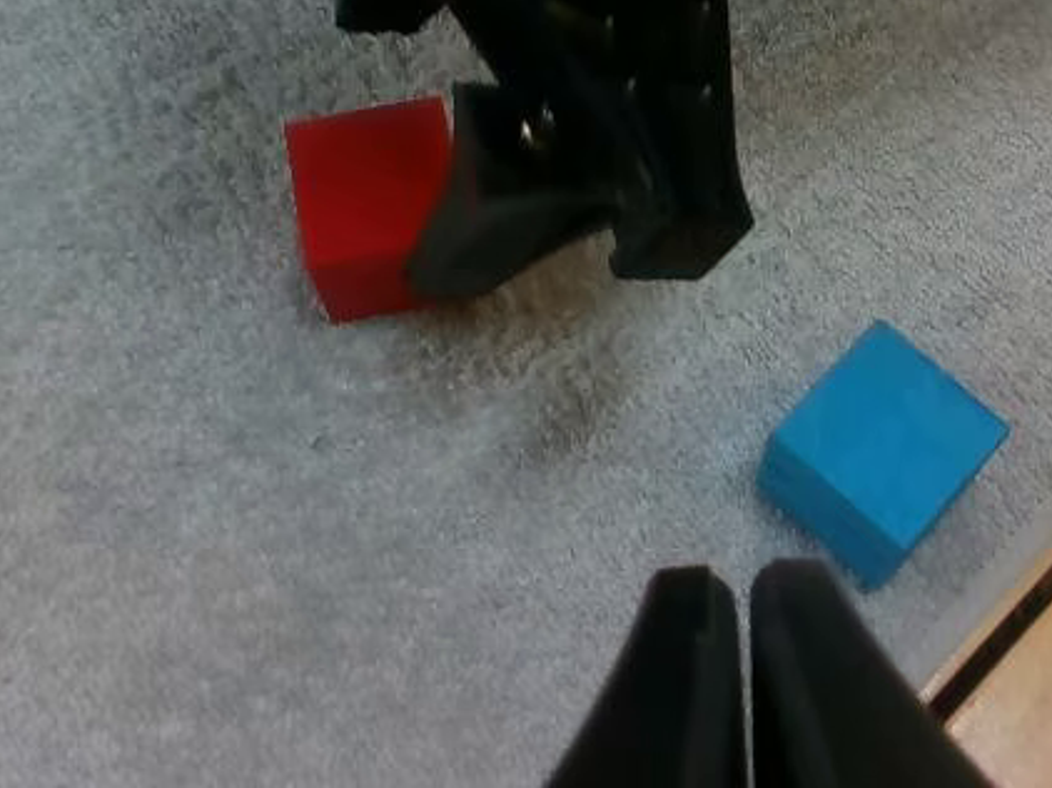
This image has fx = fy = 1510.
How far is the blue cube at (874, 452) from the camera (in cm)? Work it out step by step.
Physical size ≈ 3.9 cm
Endpoints: (806, 394), (944, 513)
Size in pixels = √((944 - 806)² + (513 - 394)²) = 182 px
Depth = focal length · physical size / size in pixels = 1510 · 3.9 / 182 = 32.4 cm
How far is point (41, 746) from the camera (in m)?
0.346
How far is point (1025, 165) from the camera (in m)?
0.419
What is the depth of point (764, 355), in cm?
39.2
